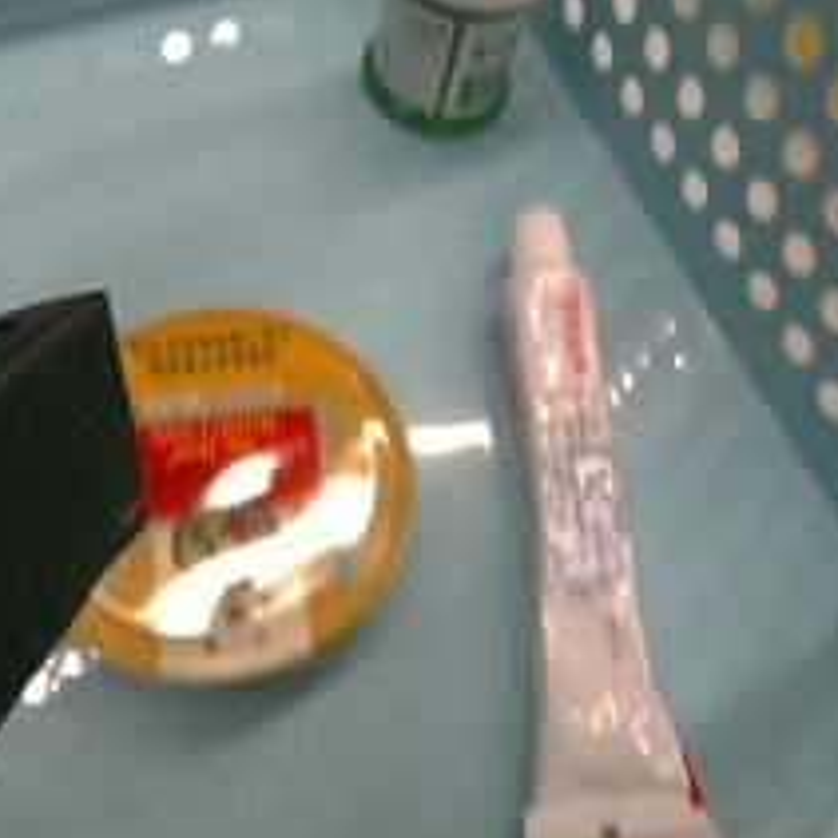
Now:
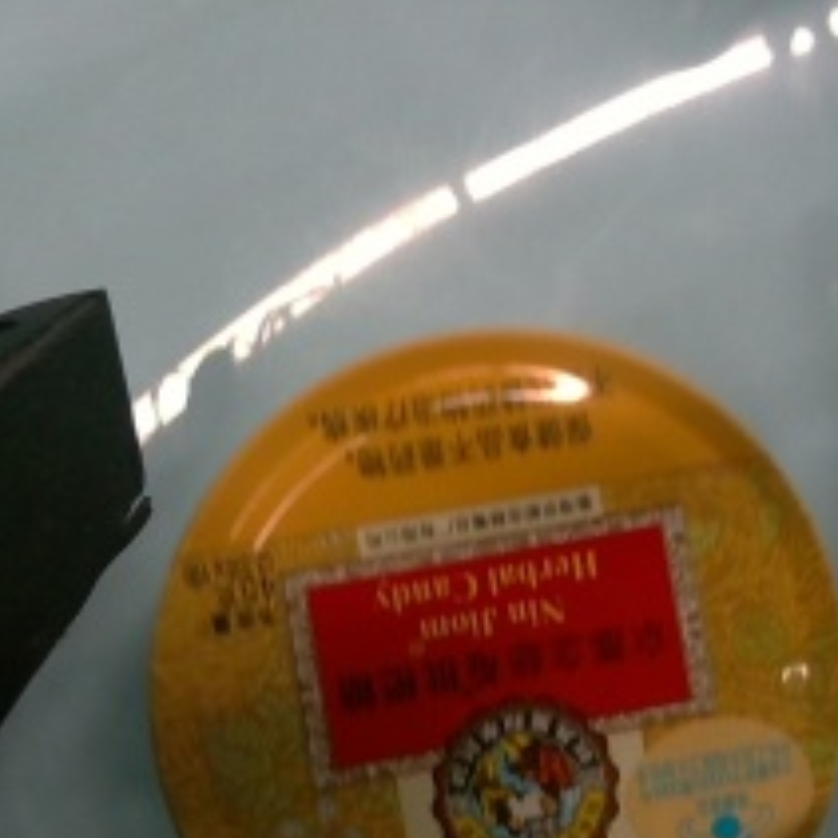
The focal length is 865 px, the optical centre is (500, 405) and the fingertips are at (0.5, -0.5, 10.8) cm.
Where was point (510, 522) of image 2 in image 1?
[229, 400]
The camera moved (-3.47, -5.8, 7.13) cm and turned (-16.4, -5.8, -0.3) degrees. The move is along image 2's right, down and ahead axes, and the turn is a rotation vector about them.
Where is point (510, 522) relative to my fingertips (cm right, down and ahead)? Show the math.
Same point in image 1: (229, 400)
Lens distortion: small
With the camera's turn undone = (229, 400) rotated by (16.4, 5.8, 0.3) degrees = (314, 147)
Parallax in y = 147 - 522 = -375 px
Pixels from centre = 147 - 405 = -258 px
Depth = (focal length * move down - pixels from centre * move ahead) / parallax = (865 * (-5.8) - (-258) * 7.13) / (-375) = (-5017 - (-1839.54)) / (-375) = -3177.46 / (-375) = 8.5 cm
Right of the camera = (x - centre x) * depth / focal length = (510 - 500) * 8.5 / 865 = 0.1 cm
Down from the camera = (y - centre y) * depth / focal length = (522 - 405) * 8.5 / 865 = 1.1 cm
From the fingertips = (right, down, depth) - fingertips = (0.1, 1.1, 8.5) - (0.5, -0.5, 10.8) = (-0.4, 1.6, -2.3) cm
Would the fingertips close on that exact spot? maybe
